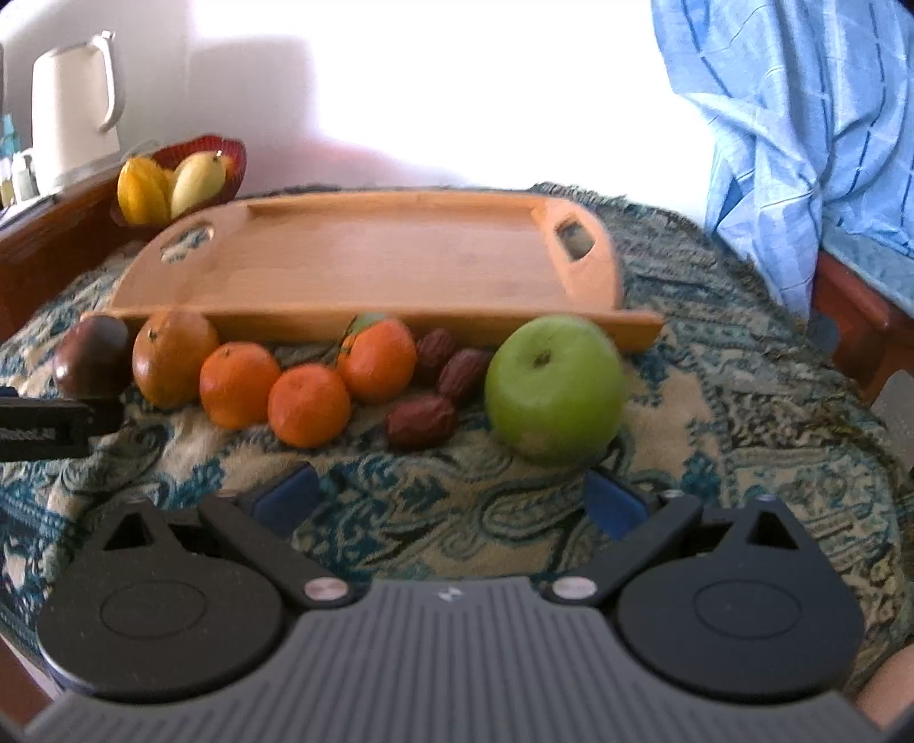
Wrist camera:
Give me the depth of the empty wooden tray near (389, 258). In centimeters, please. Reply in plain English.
The camera is 31.6 cm from the empty wooden tray near (389, 258).
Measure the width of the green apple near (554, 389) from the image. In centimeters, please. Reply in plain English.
5.8 cm
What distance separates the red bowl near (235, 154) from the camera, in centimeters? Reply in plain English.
Close to 51.3 cm.
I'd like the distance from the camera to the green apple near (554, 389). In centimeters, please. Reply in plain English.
Close to 15.1 cm.
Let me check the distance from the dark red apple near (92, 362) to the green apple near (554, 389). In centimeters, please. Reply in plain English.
Best guess: 24.2 cm.
